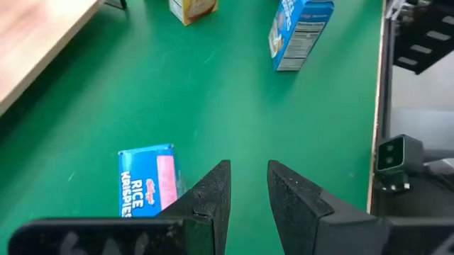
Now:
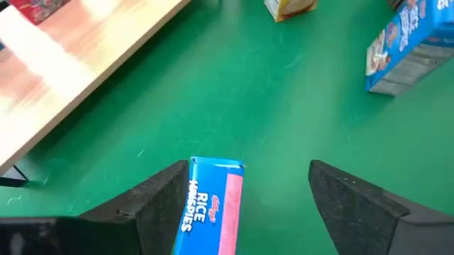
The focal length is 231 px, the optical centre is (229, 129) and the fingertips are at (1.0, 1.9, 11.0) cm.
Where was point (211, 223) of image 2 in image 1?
[150, 205]
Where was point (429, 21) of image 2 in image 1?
[299, 2]
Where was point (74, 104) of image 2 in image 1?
out of view
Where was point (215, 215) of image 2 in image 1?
[152, 197]
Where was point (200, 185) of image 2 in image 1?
[132, 173]
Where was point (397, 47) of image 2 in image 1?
[286, 29]
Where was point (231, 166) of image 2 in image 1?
[159, 149]
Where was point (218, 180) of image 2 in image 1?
[148, 165]
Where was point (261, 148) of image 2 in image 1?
[196, 141]
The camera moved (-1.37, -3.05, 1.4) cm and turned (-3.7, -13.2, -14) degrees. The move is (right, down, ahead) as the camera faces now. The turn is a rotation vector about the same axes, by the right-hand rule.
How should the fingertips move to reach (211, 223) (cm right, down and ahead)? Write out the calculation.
Match in image 1: (150, 205)
Lens distortion: small
Corrected for the turn = (150, 205) rotated by (3.7, 13.2, 14) degrees = (193, 172)
Disparity in y = 172 - 223 = -51 px
Pixels from centre = 172 - 129 = 43 px
Depth = (focal length × move down - pixels from centre × move ahead) / disparity = (231 × (-3.05) - 43 × 1.4) / (-51) = (-704.55 - 60.2) / (-51) = -764.75 / (-51) = 15.0 cm
Right of the camera = (x - centre x) × depth / focal length = (211 - 229) × 15.0 / 231 = -1.2 cm
Down from the camera = (y - centre y) × depth / focal length = (223 - 129) × 15.0 / 231 = 6.1 cm
Offset = (right, down, depth) - fingertips = (-1.2, 6.1, 15.0) - (1.0, 1.9, 11.0) = (-2.2, 4.2, 4.0) cm
Would the fingertips close on that exact spot? no
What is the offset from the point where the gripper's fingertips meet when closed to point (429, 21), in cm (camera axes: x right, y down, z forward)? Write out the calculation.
Match in image 1: (299, 2)
Lens distortion: small
Corrected for the turn = (299, 2) rotated by (3.7, 13.2, 14) degrees = (404, -4)
Disparity in x = 404 - 429 = -25 px
Pixels from centre = 404 - 229 = 175 px
Depth = (focal length × move right - pixels from centre × move ahead) / disparity = (231 × (-1.37) - 175 × 1.4) / (-25) = (-316.47 - 245) / (-25) = -561.47 / (-25) = 22.5 cm
Right of the camera ≈ 19.8 cm
Down from the camera ≈ -10.7 cm
Offset = (right, down, depth) - fingertips = (19.8, -10.7, 22.5) - (1.0, 1.9, 11.0) = (18.8, -12.6, 11.5) cm
Would the fingertips close on that exact spot? no
